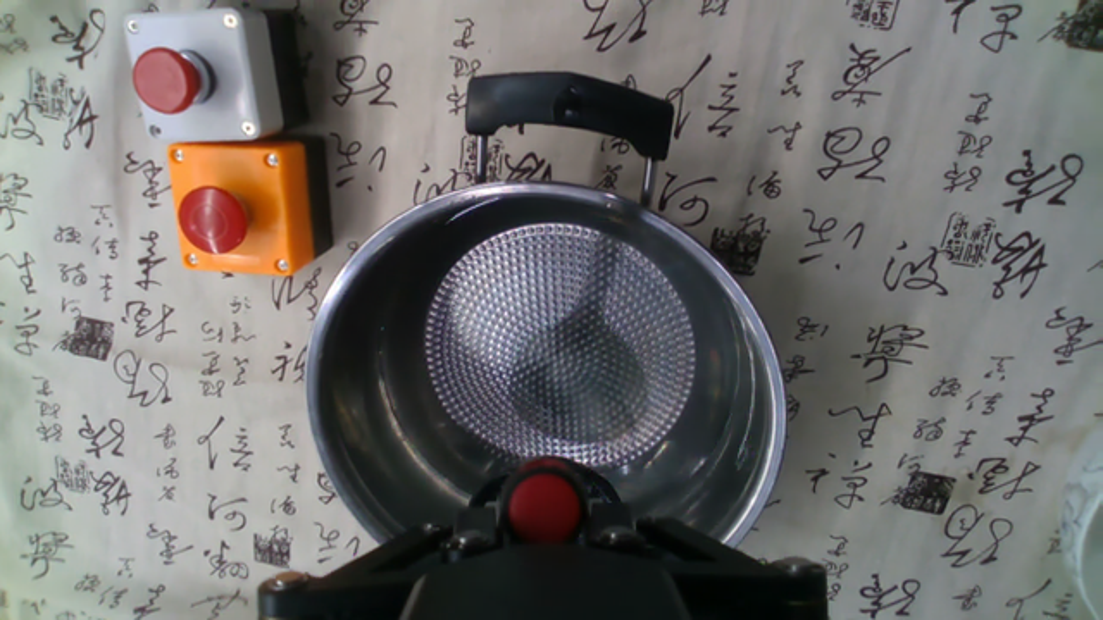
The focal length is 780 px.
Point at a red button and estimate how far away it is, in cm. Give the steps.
Location: (212, 212)
Edge pixels: (187, 195), (238, 246)
Size in the image = √((238 - 187)² + (246 - 195)²) = 72 px
True size ≈ 4.0 cm
Depth = focal length · true size / size in the image = 780 · 4.0 / 72 = 43.3 cm
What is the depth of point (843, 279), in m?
0.499
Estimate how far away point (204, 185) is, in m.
0.469
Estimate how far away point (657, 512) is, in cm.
53.2
